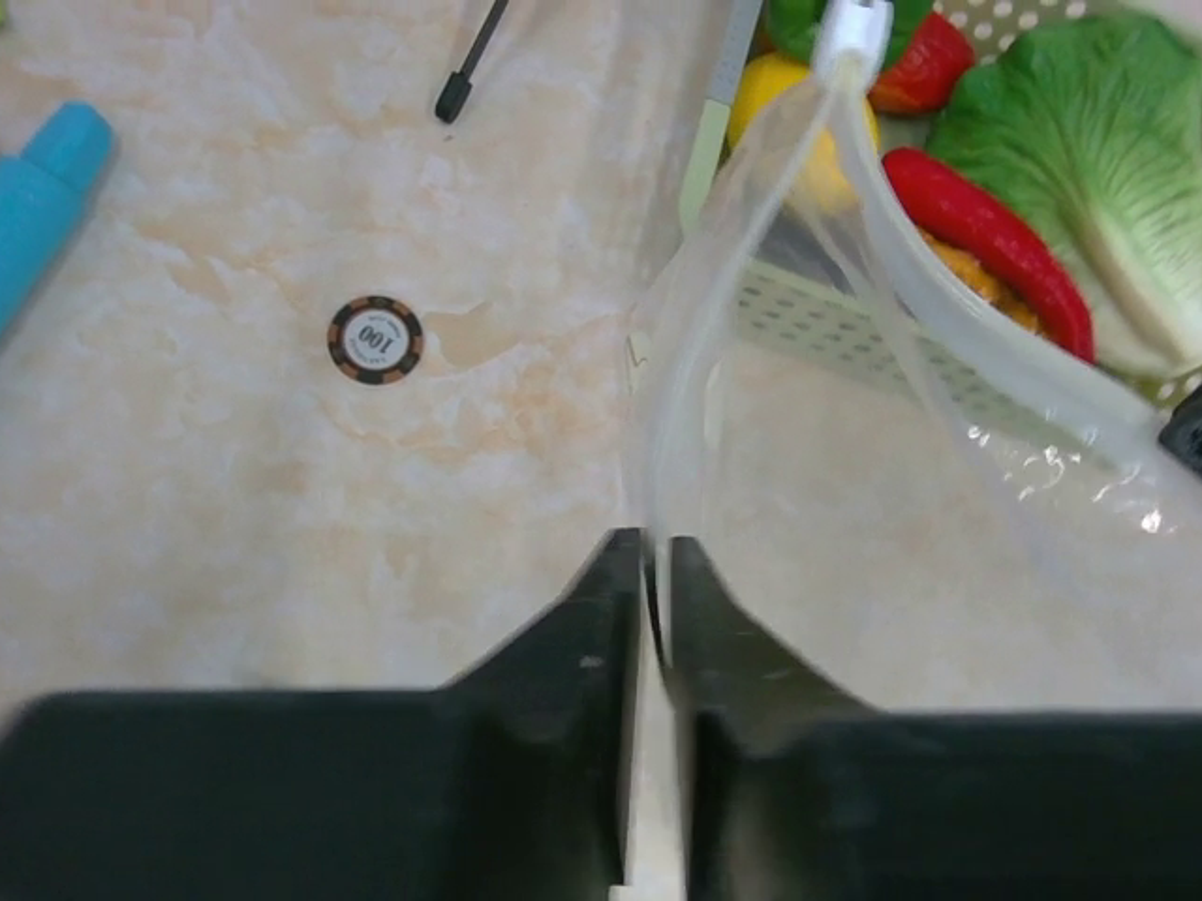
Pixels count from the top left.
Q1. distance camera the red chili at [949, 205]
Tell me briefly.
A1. Looking through the camera, the red chili at [949, 205] is about 37.4 centimeters away.

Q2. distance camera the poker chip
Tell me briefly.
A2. Looking through the camera, the poker chip is about 35.2 centimeters away.

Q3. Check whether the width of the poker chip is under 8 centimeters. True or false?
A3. True

